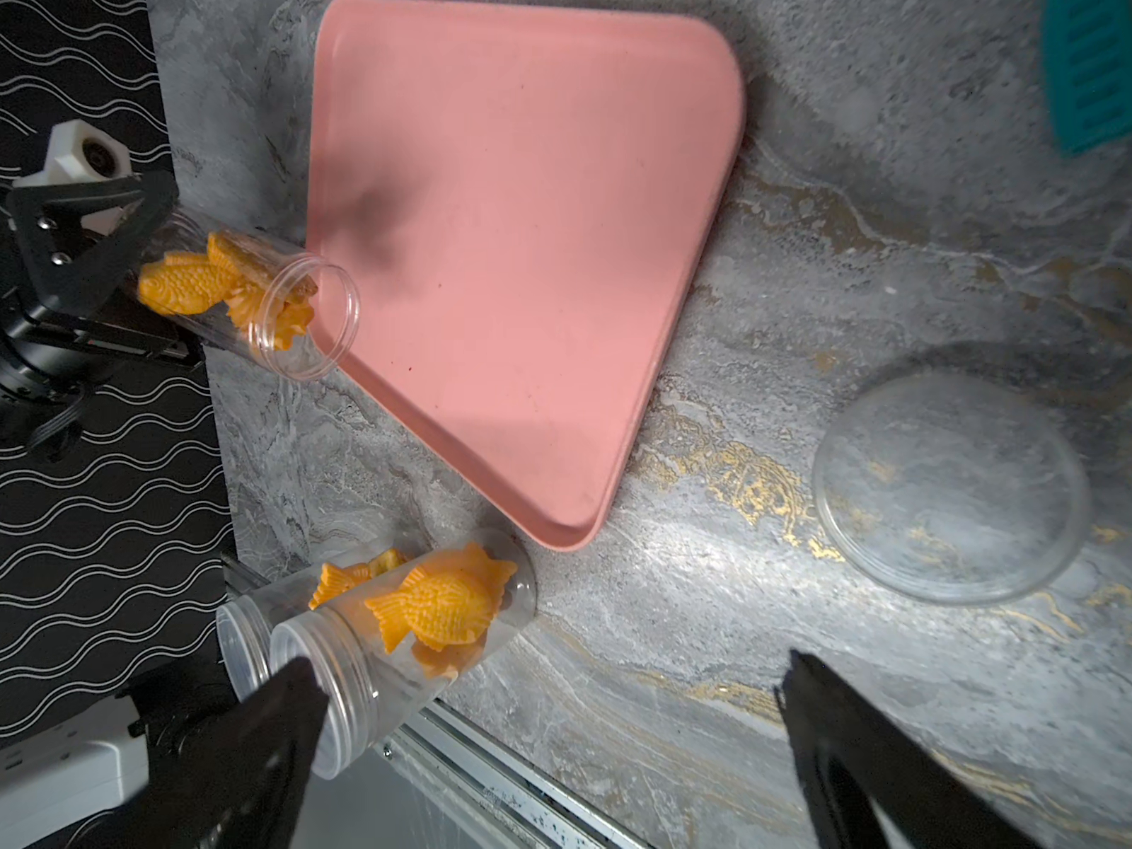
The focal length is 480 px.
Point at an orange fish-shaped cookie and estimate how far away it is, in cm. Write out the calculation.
Location: (443, 603)
Endpoints: (421, 564), (473, 642)
Apparent size = sqrt((473 - 421)**2 + (642 - 564)**2) = 94 px
Physical size ~ 4.6 cm
Distance from the camera = focal length * physical size / apparent size = 480 * 4.6 / 94 = 23.5 cm
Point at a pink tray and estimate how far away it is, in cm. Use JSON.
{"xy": [523, 154], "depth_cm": 23.5}
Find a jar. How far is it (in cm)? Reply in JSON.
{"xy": [381, 685], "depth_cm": 20.6}
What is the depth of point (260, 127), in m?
0.421
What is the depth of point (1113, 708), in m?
0.134
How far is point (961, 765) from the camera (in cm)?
15.9
